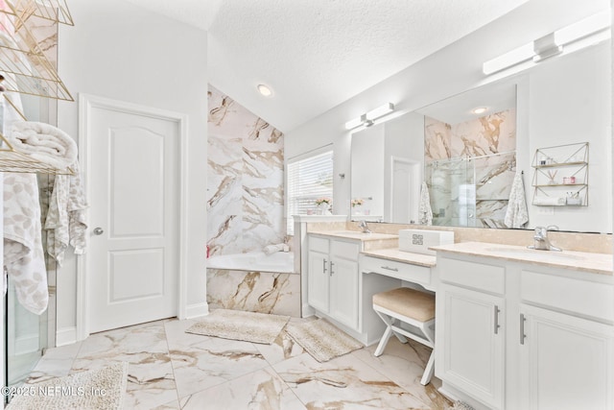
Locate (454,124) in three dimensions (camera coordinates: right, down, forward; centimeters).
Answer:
(114, -62, 220)

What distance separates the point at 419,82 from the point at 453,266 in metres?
1.66

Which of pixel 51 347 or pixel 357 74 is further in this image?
pixel 357 74

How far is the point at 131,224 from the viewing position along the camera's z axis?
2.62 m

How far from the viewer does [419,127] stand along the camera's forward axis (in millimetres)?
2449

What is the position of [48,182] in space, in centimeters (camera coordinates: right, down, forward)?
(-198, -17, 219)

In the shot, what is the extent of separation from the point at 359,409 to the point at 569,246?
1.49 meters

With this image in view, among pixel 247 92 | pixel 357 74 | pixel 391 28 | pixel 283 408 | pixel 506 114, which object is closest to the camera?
pixel 283 408

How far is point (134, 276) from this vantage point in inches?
103

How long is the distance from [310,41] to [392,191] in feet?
5.38

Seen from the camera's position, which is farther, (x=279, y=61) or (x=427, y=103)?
(x=279, y=61)

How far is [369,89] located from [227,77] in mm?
1965

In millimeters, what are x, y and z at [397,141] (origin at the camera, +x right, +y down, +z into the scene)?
(839, -586, 2639)

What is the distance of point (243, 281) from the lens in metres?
3.00

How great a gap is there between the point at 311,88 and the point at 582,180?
103 inches

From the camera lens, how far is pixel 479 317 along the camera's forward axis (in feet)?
4.83

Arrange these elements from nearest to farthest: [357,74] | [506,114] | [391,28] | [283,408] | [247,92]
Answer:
1. [283,408]
2. [506,114]
3. [391,28]
4. [357,74]
5. [247,92]

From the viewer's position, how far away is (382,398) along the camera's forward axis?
1625 millimetres

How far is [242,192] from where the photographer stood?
431 cm

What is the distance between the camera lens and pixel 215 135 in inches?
163

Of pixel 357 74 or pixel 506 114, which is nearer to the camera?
pixel 506 114

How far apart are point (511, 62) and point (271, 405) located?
2529 mm

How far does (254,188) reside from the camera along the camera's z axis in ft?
14.5
